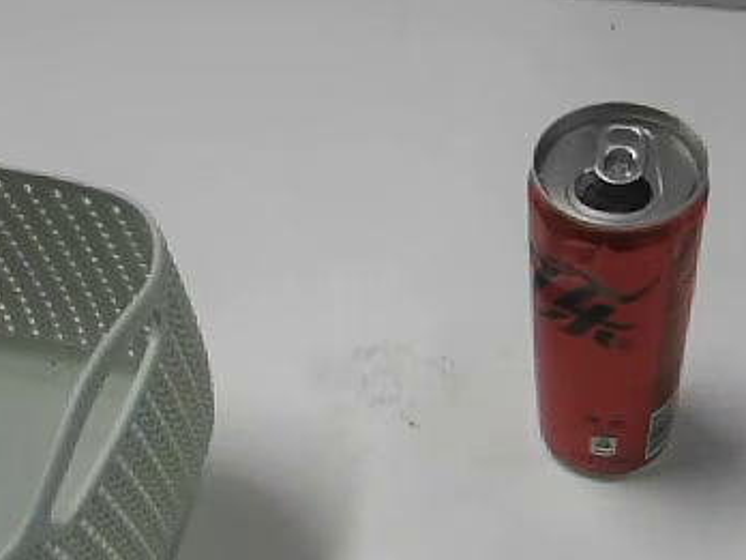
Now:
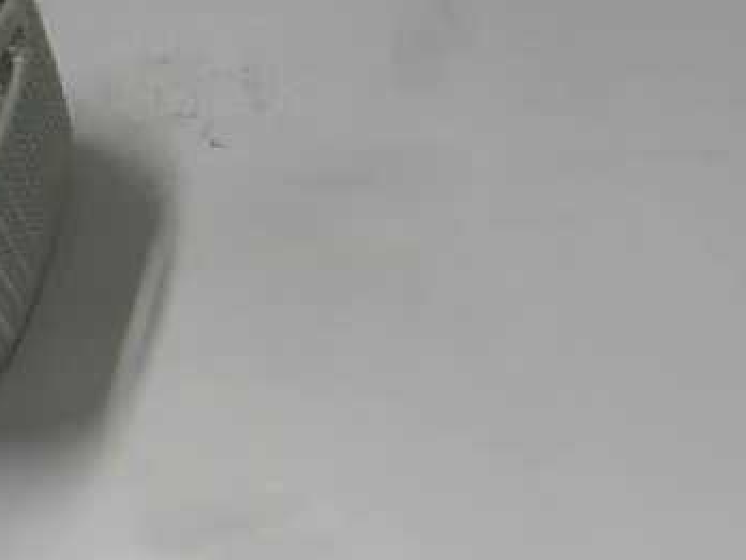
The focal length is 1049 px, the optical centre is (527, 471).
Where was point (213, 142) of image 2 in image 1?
[414, 415]
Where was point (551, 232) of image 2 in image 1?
[742, 510]
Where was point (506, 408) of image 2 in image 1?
out of view
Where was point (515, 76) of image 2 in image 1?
[706, 344]
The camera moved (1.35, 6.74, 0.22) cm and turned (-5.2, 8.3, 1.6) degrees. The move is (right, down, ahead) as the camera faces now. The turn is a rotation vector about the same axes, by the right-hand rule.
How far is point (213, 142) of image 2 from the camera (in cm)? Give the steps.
Same point in image 1: (414, 415)
Lens distortion: small
Without the rotation = (414, 415) rotated by (5.2, -8.3, -1.6) degrees = (252, 321)
Shift in y = 321 - 142 = 179 px
Pixels from centre = 321 - 471 = -150 px
Depth = (focal length · move down - pixels from centre · move ahead) / shift = (1049 · 6.74 - (-150) · 0.22) / 179 = (7070.26 - (-33)) / 179 = 7103.26 / 179 = 39.7 cm
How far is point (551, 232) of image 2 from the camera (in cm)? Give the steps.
Same point in image 1: (742, 510)
Lens distortion: small
Without the rotation = (742, 510) rotated by (5.2, -8.3, -1.6) degrees = (587, 411)
Shift in y = 411 - 232 = 179 px
Pixels from centre = 411 - 471 = -60 px
Depth = (focal length · move down - pixels from centre · move ahead) / shift = (1049 · 6.74 - (-60) · 0.22) / 179 = (7070.26 - (-13.2)) / 179 = 7083.46 / 179 = 39.6 cm
